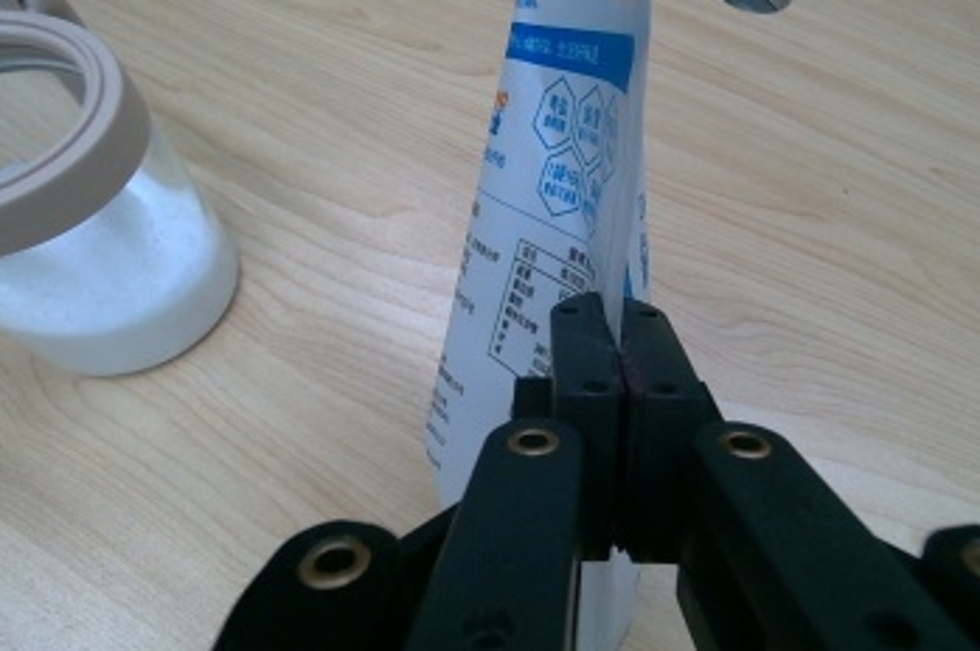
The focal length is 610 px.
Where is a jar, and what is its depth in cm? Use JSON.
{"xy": [96, 248], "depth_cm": 17.4}
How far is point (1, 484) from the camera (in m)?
0.202
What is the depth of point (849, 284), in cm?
26.6
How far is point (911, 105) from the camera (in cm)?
32.4
